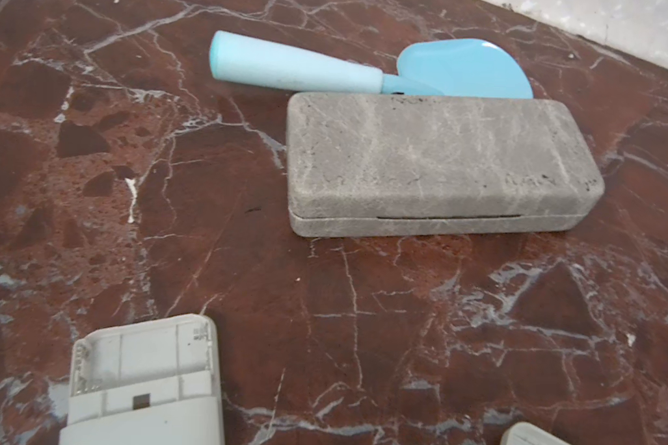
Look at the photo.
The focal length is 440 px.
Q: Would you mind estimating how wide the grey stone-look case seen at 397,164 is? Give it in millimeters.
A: 70 millimeters wide.
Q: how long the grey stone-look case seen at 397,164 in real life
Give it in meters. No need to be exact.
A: I'd guess 0.16 meters.
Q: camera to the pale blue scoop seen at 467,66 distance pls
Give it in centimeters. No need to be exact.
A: I'd say 29 centimeters.
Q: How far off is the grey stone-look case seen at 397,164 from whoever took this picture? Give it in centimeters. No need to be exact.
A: 21 centimeters, roughly.
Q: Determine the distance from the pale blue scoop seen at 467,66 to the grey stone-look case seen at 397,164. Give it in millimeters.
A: They're about 118 millimeters apart.
